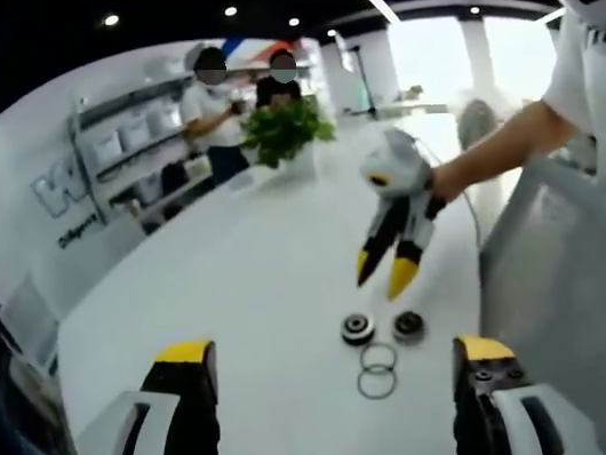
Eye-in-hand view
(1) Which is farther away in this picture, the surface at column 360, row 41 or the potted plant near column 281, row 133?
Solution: The surface at column 360, row 41 lies farther out.
